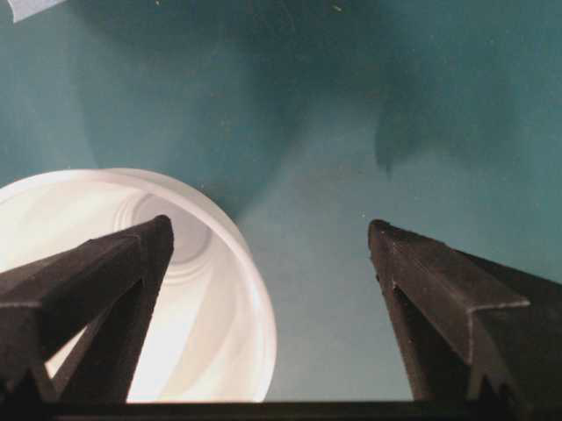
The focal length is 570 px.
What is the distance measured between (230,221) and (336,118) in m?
0.05

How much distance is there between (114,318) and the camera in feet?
0.40

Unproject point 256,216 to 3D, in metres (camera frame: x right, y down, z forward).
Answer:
(-0.007, -0.001, 0.206)

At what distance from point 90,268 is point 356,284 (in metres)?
0.13

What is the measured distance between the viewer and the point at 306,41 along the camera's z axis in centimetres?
18.8

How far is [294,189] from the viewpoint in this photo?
0.667ft

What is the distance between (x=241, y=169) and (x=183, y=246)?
3.6 cm

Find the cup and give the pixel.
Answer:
[167,289]

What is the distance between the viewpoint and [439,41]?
19.0 centimetres

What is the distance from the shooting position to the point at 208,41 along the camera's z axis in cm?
18.7

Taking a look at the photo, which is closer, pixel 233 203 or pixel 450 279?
pixel 450 279

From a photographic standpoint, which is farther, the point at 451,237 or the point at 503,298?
the point at 451,237

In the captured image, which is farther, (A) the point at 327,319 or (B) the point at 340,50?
(A) the point at 327,319

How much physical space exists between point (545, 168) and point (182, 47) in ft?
0.44

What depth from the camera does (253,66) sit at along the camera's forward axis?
190 mm

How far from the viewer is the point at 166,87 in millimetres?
191

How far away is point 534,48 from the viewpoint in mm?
191

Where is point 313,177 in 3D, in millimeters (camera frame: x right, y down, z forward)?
(13, -15, 202)
